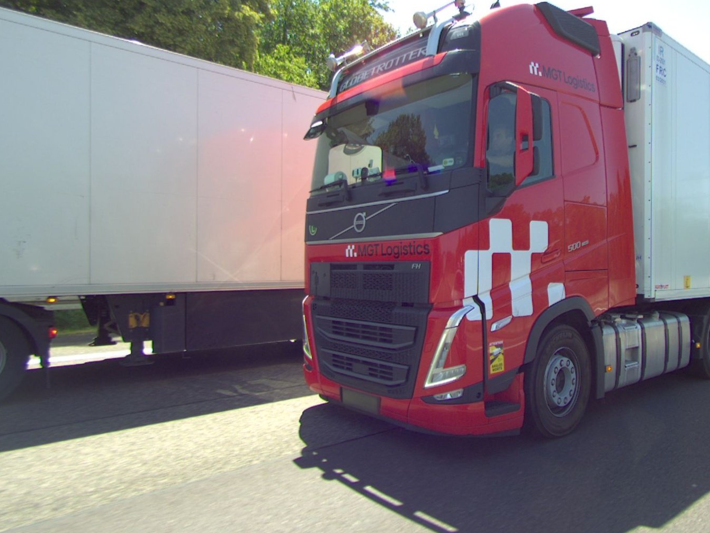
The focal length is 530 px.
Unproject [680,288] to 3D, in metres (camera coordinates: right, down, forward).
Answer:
(3.77, 0.25, 5.82)

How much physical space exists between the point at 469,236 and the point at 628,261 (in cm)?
216

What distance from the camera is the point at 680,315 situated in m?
6.11

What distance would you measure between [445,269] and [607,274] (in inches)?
69.1

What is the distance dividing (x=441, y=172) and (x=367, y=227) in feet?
3.79

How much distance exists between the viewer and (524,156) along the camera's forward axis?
453 cm

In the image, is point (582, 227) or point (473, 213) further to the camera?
point (582, 227)

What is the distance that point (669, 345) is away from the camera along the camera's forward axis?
585 cm

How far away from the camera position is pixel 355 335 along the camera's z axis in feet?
18.4

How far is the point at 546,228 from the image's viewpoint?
4333 mm

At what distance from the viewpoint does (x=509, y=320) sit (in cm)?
410

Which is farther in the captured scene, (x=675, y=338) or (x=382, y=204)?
(x=675, y=338)

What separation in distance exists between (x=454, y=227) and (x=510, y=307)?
2.57ft

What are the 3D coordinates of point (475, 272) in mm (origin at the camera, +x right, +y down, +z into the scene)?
(984, 44, 4186)

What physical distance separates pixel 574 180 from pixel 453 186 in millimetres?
1177

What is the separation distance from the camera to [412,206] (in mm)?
4811

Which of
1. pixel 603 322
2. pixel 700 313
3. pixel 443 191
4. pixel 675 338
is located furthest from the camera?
pixel 700 313

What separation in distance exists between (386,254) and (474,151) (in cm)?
239

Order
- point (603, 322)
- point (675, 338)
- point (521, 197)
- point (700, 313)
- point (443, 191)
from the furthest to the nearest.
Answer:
point (700, 313) → point (675, 338) → point (603, 322) → point (443, 191) → point (521, 197)

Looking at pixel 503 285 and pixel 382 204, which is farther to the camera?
pixel 382 204

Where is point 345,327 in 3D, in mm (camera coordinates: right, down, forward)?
(-85, 642, 5775)

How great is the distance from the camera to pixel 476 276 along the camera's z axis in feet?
13.8

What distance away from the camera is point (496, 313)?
13.4ft
